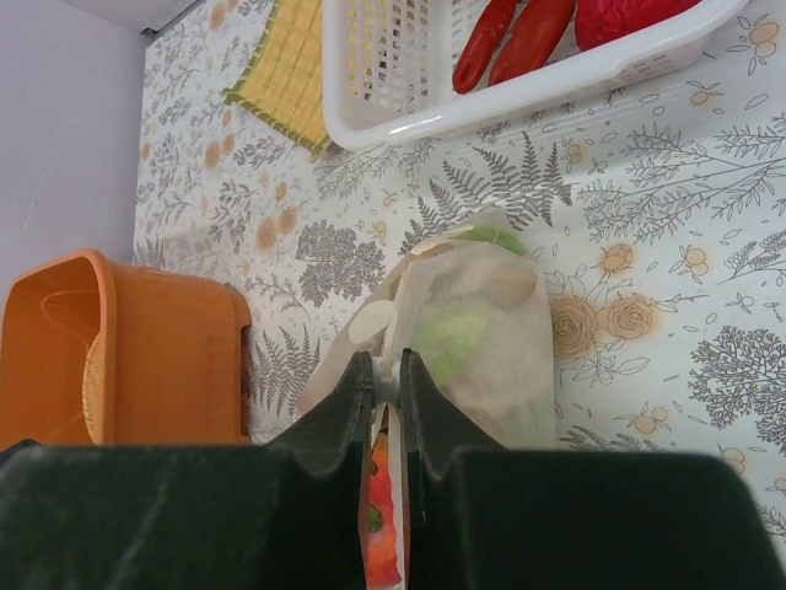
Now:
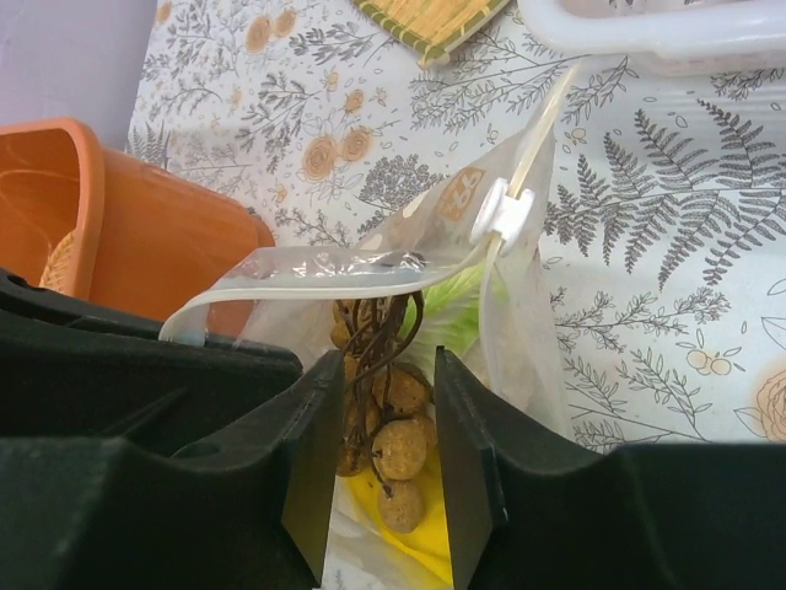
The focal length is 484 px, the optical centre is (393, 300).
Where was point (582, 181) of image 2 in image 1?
[422, 213]
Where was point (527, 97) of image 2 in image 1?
[382, 165]
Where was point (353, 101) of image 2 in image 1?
[280, 190]
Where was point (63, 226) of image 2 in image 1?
[92, 329]
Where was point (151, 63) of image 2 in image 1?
[142, 190]
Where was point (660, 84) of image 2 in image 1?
[452, 141]
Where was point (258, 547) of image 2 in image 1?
on the gripper
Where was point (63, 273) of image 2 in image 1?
[99, 363]
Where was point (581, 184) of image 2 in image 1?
[422, 216]
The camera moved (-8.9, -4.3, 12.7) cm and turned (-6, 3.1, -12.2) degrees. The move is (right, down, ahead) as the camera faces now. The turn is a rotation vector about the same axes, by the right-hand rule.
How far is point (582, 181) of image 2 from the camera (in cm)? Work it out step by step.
Match in image 1: (422, 213)
Lens distortion: small
Corrected for the turn = (422, 213) rotated by (6, -3.1, 12.2) degrees = (420, 166)
Parallax in x = 420 - 582 = -162 px
Pixels from centre = 420 - 393 = 27 px
Depth = (focal length × move right - pixels from centre × move ahead) / parallax = (484 × (-8.9) - 27 × 12.7) / (-162) = (-4307.6 - 342.9) / (-162) = -4650.5 / (-162) = 28.7 cm
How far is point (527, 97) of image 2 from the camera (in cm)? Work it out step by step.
Match in image 1: (382, 165)
Lens distortion: small
Corrected for the turn = (382, 165) rotated by (6, -3.1, 12.2) degrees = (390, 107)
Parallax in x = 390 - 527 = -137 px
Pixels from centre = 390 - 393 = -3 px
Depth = (focal length × move right - pixels from centre × move ahead) / parallax = (484 × (-8.9) - (-3) × 12.7) / (-137) = (-4307.6 - (-38.1)) / (-137) = -4269.5 / (-137) = 31.2 cm
